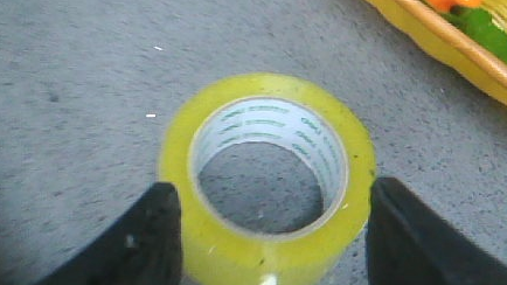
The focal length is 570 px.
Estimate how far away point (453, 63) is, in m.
0.364
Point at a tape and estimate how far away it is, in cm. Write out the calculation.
Position in the image: (279, 110)
Endpoints: (193, 277), (325, 92)
Apparent size = sqrt((325 - 193)^2 + (277 - 92)^2) = 227 px
Real size ≈ 11.8 cm
Distance = focal length * real size / apparent size = 570 * 11.8 / 227 = 29.6 cm
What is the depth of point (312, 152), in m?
0.338
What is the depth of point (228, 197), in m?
0.329
